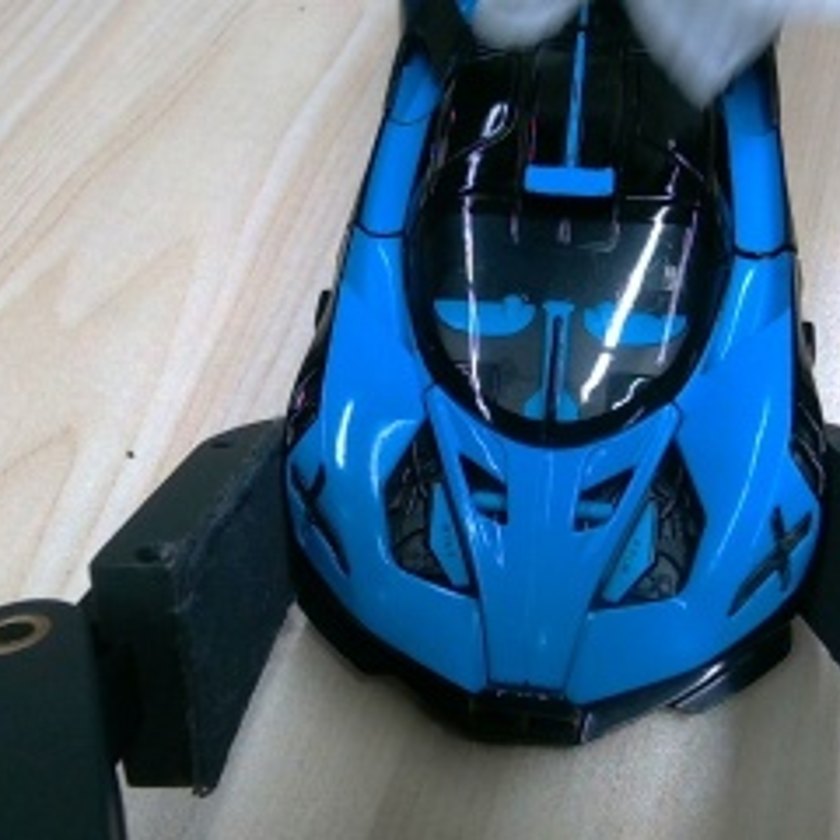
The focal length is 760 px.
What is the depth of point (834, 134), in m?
0.14
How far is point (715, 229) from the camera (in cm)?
9.1
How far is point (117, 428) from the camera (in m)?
0.13
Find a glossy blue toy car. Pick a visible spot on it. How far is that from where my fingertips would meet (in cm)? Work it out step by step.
Where the fingertips would meet: pixel (537, 470), depth ≈ 11.4 cm
Glossy blue toy car: pixel (558, 425), depth ≈ 8.4 cm
Ahead = object depth − fingertip depth = 8.4 − 11.4 = -3.0 cm
Right of the fingertips ≈ 0.0 cm
Down from the fingertips ≈ -0.7 cm
Distance = √(ahead² + right² + down²) = √((-3.0)² + 0.0² + (-0.7)²) = 3.1 cm
